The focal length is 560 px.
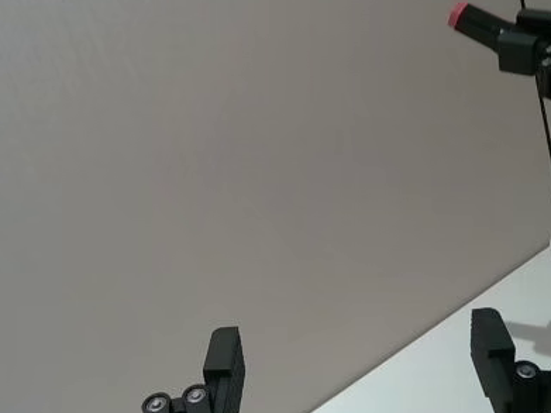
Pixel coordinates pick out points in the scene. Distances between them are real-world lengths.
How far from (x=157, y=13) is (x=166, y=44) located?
18mm

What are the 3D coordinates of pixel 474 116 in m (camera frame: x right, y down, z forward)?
(0.158, -0.071, 0.424)

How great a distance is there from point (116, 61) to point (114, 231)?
9.4cm

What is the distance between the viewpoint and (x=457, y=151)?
0.423m

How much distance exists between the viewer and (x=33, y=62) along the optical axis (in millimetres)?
288

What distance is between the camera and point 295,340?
1.282 ft

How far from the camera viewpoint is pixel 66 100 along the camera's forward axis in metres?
0.299

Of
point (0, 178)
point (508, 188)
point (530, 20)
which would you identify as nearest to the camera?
point (530, 20)

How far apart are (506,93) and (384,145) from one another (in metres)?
0.130

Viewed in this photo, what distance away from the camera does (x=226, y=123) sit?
0.338 meters

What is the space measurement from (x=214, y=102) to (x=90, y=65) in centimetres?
7.1

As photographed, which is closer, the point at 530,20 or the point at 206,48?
the point at 530,20

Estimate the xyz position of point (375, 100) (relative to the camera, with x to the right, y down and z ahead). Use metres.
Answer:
(0.070, -0.074, 0.381)

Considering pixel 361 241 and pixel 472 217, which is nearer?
pixel 361 241

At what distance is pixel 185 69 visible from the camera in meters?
0.321

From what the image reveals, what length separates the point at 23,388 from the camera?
12.59 inches

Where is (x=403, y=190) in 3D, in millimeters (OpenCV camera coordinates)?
(96, -12, 408)

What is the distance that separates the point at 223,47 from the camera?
327 mm

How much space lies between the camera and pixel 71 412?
0.333 meters

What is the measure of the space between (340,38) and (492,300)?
250mm

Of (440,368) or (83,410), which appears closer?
(83,410)

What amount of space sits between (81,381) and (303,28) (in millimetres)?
245

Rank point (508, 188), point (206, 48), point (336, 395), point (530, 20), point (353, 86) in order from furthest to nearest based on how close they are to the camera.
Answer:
1. point (508, 188)
2. point (336, 395)
3. point (353, 86)
4. point (206, 48)
5. point (530, 20)
